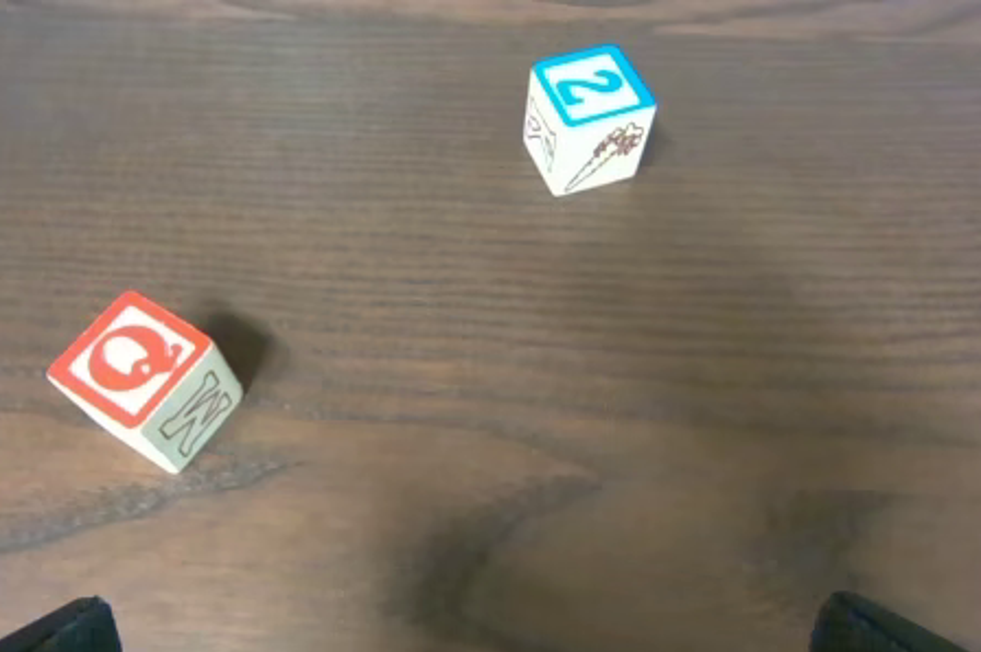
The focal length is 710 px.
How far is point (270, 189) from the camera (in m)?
0.234
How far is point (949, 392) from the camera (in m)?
0.201
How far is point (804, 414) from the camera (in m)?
0.198
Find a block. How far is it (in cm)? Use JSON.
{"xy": [590, 106], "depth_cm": 20.8}
